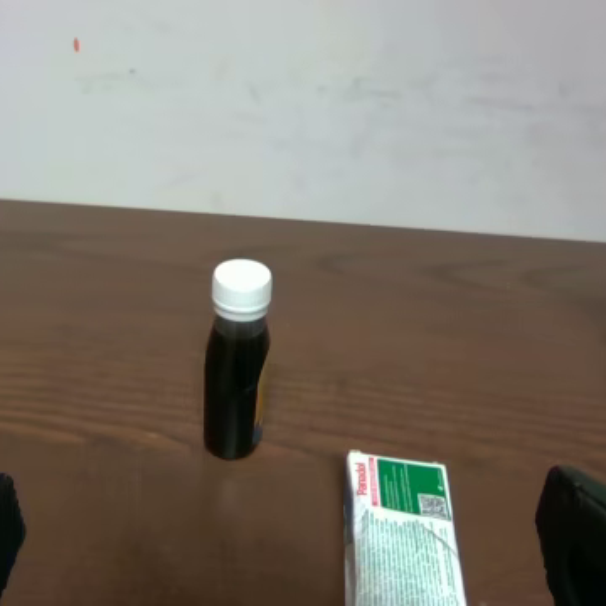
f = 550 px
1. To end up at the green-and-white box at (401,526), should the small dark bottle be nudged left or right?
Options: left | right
right
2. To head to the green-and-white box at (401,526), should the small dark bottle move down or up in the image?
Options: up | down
down
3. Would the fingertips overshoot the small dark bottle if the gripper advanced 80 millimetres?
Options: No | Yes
No
